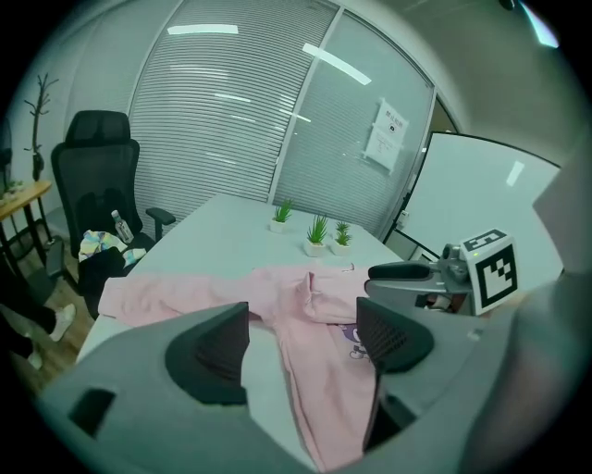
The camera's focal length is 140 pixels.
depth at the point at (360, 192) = 1007 mm.
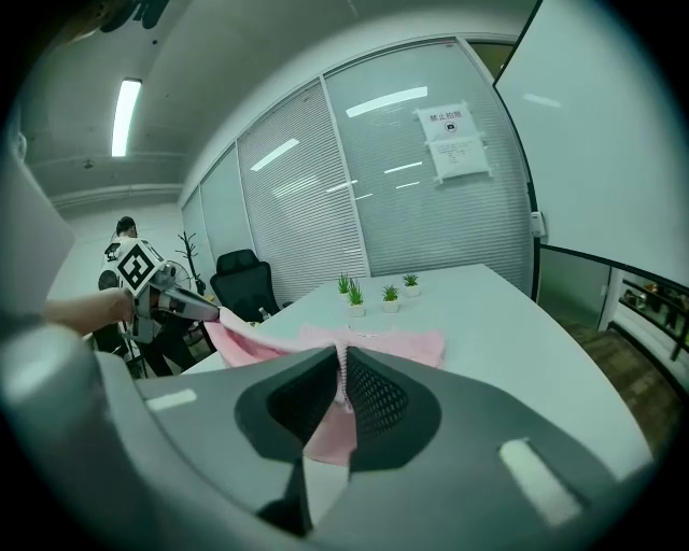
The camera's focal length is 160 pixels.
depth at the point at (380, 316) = 518 mm.
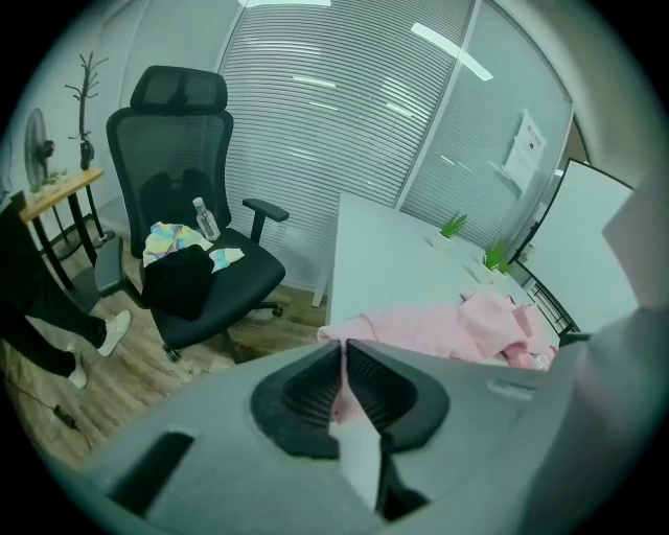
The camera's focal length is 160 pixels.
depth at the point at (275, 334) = 853 mm.
